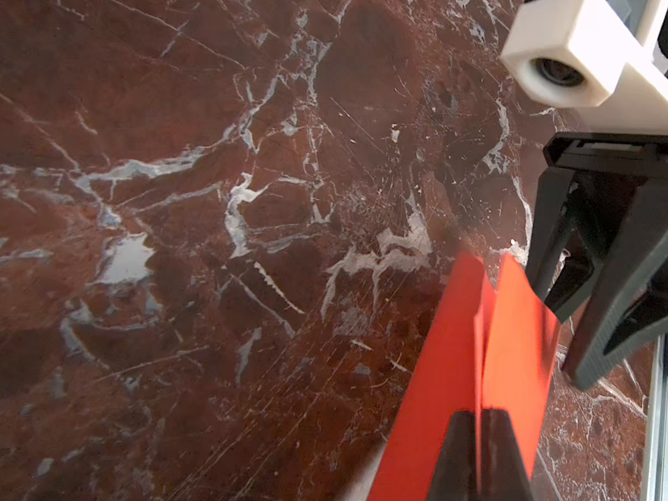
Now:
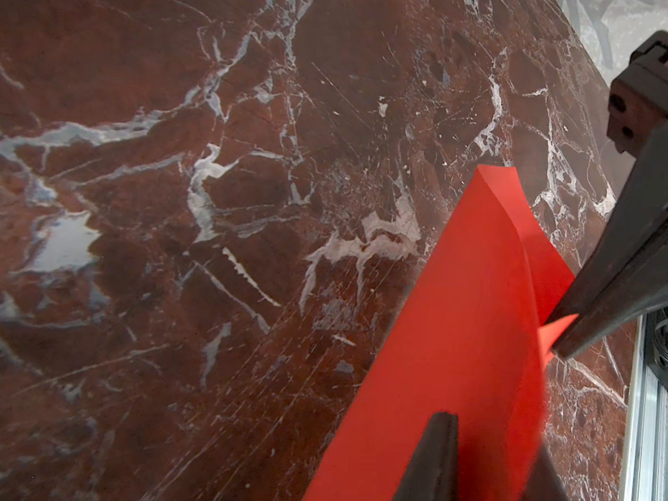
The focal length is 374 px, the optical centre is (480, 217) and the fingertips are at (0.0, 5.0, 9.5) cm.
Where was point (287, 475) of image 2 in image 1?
[311, 466]
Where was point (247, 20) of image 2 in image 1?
[275, 65]
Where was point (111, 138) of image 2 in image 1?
[163, 171]
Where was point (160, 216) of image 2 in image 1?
[202, 236]
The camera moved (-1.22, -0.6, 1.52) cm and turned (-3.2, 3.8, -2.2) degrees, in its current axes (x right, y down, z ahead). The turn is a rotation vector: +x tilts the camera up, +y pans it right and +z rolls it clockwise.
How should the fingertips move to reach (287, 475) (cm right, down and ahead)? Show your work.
In image 1: (311, 466)
Lens distortion: small
With the camera's turn undone = (311, 466) rotated by (3.2, -3.8, 2.2) degrees = (278, 437)
Parallax in y = 437 - 475 = -38 px
Pixels from centre = 437 - 217 = 220 px
Depth = (focal length * move down - pixels from centre * move ahead) / parallax = (374 * (-0.6) - 220 * 1.52) / (-38) = (-224.4 - 334.4) / (-38) = -558.8 / (-38) = 14.7 cm
Right of the camera ~ -7.6 cm
Down from the camera ~ 9.5 cm
From the fingertips = (right, down, depth) - fingertips = (-7.6, 9.5, 14.7) - (0.0, 5.0, 9.5) = (-7.6, 4.5, 5.2) cm
Between the fingers? no
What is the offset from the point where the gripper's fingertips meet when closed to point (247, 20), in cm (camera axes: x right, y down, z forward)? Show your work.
In image 1: (275, 65)
Lens distortion: small
With the camera's turn undone = (275, 65) rotated by (3.2, -3.8, 2.2) degrees = (242, 24)
Parallax in x = 242 - 247 = -5 px, too small to triangulate
Depth by eye ~ 19.6 cm
Right of the camera ~ -12.3 cm
Down from the camera ~ -9.7 cm
From the fingertips = (right, down, depth) - fingertips = (-12.3, -9.7, 19.6) - (0.0, 5.0, 9.5) = (-12.3, -14.7, 10.1) cm
Between the fingers? no
